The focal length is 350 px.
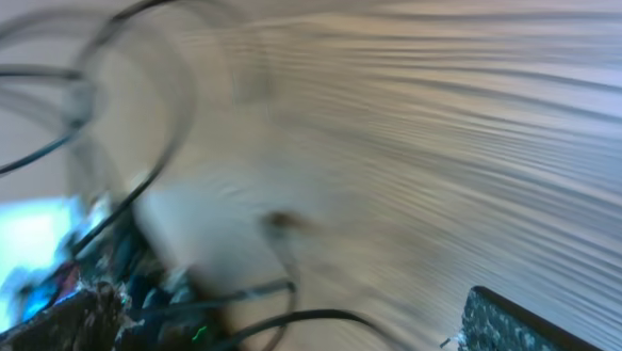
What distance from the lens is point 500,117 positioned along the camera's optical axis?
5.56 inches

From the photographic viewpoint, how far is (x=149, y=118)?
55.3cm

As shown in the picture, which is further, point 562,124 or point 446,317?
point 446,317

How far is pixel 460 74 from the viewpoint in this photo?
15.1 cm

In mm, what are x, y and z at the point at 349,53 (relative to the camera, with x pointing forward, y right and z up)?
(197, 22, 69)

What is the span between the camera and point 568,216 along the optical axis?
128 mm

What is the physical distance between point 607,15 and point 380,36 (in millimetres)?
91

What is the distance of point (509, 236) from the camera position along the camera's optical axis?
14.6 cm

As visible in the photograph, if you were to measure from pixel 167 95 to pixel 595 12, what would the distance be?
0.458 metres

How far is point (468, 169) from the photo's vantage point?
15.5 cm

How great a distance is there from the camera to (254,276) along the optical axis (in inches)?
13.48

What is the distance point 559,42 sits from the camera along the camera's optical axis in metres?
0.122

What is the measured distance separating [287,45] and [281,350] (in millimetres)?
266

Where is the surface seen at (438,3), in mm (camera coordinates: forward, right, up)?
(153, 56, 75)

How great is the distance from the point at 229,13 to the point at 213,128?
4.56 inches

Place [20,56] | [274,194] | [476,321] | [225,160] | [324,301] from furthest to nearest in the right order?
[20,56] → [225,160] → [274,194] → [324,301] → [476,321]

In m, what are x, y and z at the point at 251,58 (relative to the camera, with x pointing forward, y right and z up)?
(0.279, -0.048, 0.095)

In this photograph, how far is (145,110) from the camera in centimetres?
56.9

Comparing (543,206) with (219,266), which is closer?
(543,206)

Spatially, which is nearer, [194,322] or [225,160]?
[225,160]

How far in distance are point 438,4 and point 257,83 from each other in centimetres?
16.1

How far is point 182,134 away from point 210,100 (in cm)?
10.6

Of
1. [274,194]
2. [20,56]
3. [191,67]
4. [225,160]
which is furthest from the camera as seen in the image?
[20,56]
